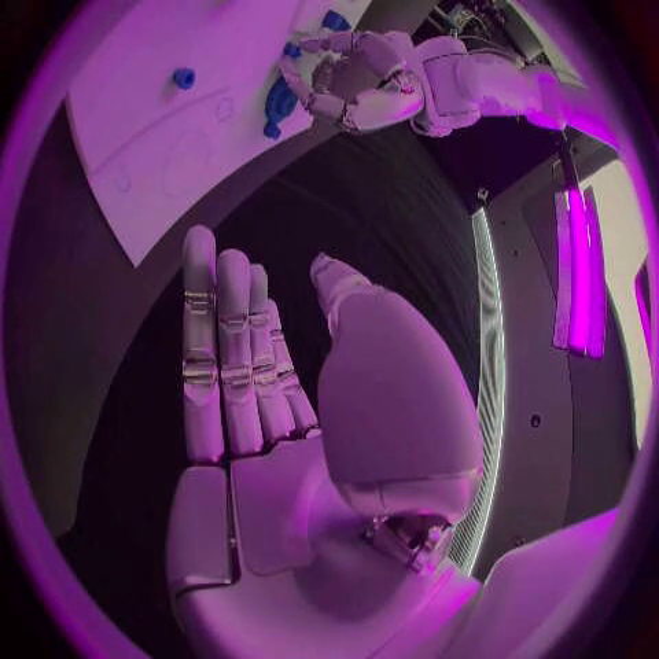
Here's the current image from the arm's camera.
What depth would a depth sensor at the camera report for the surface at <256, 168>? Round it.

About 28 centimeters

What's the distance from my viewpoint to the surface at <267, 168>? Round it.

About 30 centimeters

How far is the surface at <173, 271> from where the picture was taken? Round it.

About 21 centimeters

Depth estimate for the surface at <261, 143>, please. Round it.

About 22 centimeters

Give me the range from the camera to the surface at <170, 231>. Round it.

About 17 centimeters

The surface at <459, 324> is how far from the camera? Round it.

About 122 centimeters

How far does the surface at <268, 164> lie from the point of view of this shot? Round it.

About 30 centimeters

